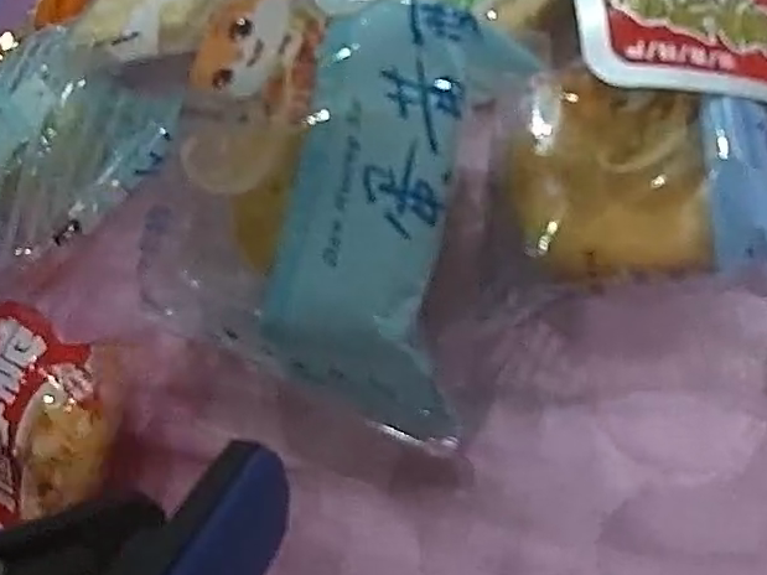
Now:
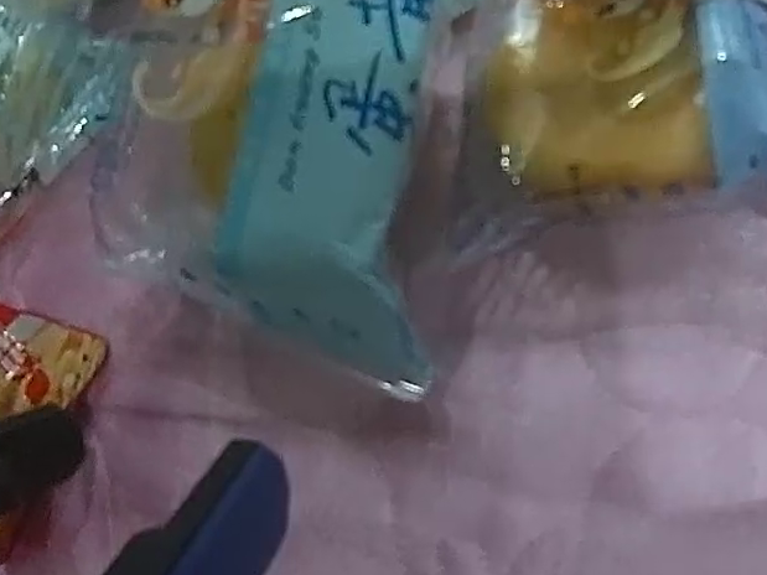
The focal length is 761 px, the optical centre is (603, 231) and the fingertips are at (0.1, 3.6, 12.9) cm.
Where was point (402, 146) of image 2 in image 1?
[435, 230]
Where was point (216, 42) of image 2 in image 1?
[262, 123]
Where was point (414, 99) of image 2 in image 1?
[446, 187]
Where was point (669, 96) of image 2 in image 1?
[675, 187]
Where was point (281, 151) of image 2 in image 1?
[325, 229]
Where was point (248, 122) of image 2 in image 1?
[293, 199]
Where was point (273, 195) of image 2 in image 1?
[318, 269]
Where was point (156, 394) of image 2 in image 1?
[198, 440]
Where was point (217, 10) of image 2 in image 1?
[263, 94]
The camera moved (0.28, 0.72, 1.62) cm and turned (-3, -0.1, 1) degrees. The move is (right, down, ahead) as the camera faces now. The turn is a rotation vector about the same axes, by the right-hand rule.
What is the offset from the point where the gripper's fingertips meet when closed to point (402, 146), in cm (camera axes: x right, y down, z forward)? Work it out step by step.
In image 1: (435, 230)
Lens distortion: small
With the camera's turn undone = (435, 230) rotated by (3, 0.1, -1) degrees = (436, 193)
Shift in y = 193 - 146 = 47 px
Pixels from centre = 193 - 231 = -38 px
Depth = (focal length * move down - pixels from centre * move ahead) / shift = (761 * 0.72 - (-38) * 1.62) / 47 = (547.92 - (-61.56)) / 47 = 609.48 / 47 = 13.0 cm
Right of the camera = (x - centre x) * depth / focal length = (402 - 603) * 13.0 / 761 = -3.4 cm
Down from the camera = (y - centre y) * depth / focal length = (146 - 231) * 13.0 / 761 = -1.5 cm
From the fingertips = (right, down, depth) - fingertips = (-3.4, -1.5, 13.0) - (0.1, 3.6, 12.9) = (-3.5, -5.1, 0.1) cm
Between the fingers? no
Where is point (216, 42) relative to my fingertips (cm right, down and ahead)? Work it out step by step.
In image 1: (262, 123)
Lens distortion: too large to triangulate
Estimated depth: about 12.5 cm
Right of the camera: about -7.2 cm
Down from the camera: about -3.5 cm
From the fingertips = (right, down, depth) - fingertips = (-7.2, -3.5, 12.5) - (0.1, 3.6, 12.9) = (-7.3, -7.1, -0.4) cm
Between the fingers? no
